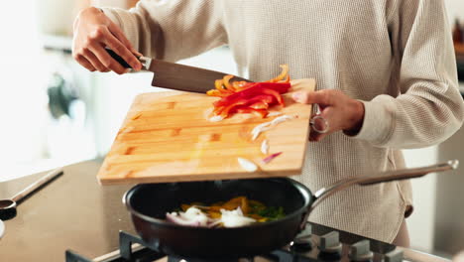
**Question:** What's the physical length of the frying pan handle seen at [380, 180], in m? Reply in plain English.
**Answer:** Roughly 0.20 m.

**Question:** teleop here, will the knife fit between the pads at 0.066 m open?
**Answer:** Yes.

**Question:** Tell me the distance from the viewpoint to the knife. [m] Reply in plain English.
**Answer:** About 1.57 m.

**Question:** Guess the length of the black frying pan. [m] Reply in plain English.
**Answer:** Roughly 0.43 m.

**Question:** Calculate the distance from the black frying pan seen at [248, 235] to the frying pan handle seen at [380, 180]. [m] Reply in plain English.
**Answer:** My estimate is 0.21 m.

